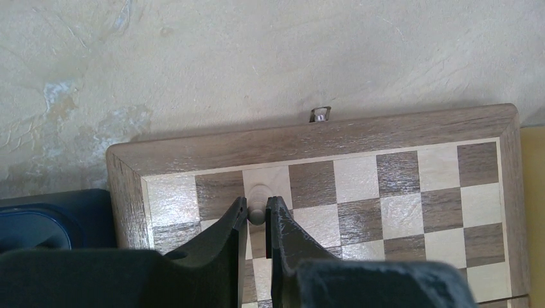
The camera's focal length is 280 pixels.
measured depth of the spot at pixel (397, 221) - 19.3 centimetres
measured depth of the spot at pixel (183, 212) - 17.8 centimetres
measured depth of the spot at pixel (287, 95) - 20.7 centimetres
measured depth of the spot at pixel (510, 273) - 20.4 centimetres
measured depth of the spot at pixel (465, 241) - 19.9 centimetres
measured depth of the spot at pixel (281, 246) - 8.1 centimetres
